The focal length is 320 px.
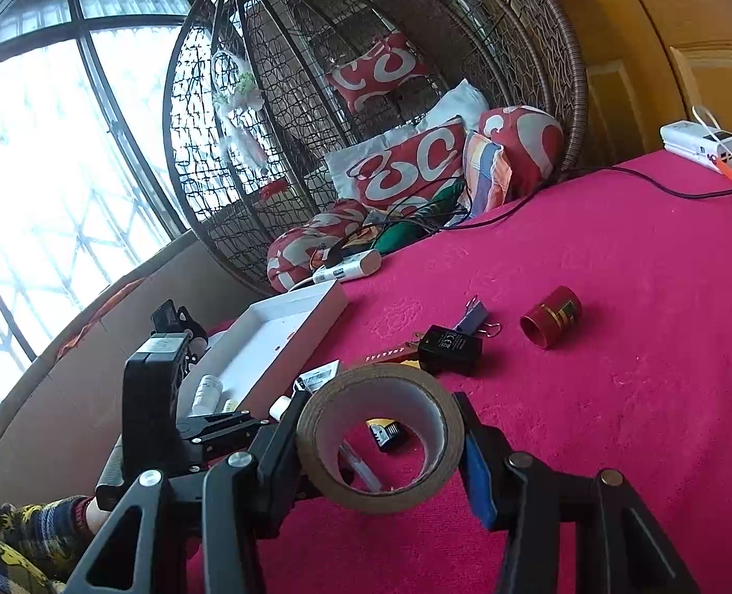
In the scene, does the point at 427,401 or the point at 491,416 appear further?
the point at 491,416

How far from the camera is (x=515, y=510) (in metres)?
0.057

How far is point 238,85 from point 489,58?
67.6 cm

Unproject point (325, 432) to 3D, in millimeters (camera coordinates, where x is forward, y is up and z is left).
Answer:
(99, -44, 14)

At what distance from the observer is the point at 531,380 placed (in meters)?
0.190

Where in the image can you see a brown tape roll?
[383,488]

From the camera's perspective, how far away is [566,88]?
15.89 inches

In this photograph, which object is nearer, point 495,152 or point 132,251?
point 495,152

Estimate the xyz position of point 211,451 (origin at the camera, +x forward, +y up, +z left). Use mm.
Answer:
(188, -107, 110)

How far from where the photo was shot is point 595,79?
444 millimetres

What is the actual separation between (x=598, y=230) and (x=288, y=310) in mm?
489

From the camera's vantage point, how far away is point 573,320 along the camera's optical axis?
0.194 meters

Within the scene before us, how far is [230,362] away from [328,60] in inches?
40.13

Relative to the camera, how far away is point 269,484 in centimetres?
6.8

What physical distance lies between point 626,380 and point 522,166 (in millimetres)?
367

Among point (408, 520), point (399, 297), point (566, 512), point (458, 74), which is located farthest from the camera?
point (458, 74)

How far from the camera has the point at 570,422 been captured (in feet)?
0.480

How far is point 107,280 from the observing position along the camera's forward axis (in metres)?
0.794
